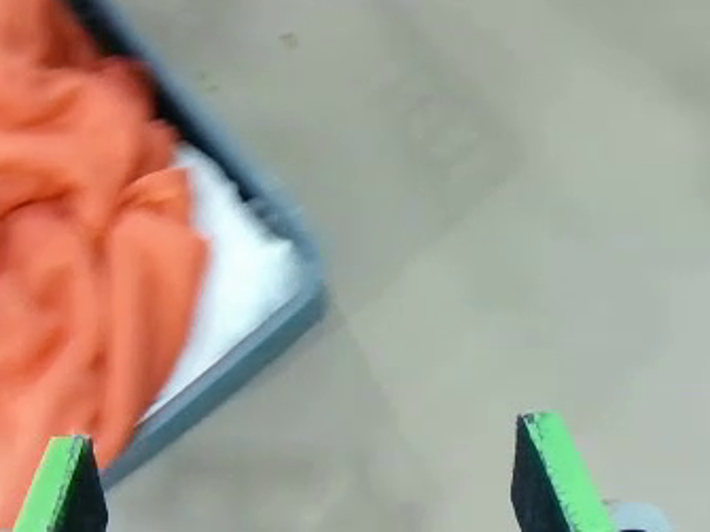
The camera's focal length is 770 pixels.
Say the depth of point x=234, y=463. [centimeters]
Approximately 41.5 centimeters
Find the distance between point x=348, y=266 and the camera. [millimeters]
Approximately 425 millimeters
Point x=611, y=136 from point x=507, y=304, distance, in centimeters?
Approximately 11.5 centimeters
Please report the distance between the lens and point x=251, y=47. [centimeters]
Approximately 44.8 centimeters
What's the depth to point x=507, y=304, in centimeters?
Approximately 41.5 centimeters
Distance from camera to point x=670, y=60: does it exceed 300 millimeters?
Yes
